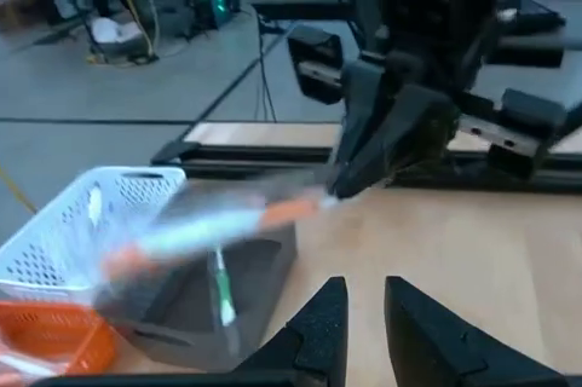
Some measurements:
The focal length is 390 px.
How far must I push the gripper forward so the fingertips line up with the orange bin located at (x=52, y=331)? Around 235 mm
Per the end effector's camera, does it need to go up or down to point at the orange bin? Down
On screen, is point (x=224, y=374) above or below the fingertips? Below
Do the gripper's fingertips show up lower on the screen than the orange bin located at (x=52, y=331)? No
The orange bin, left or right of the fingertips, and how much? 290 mm to the left
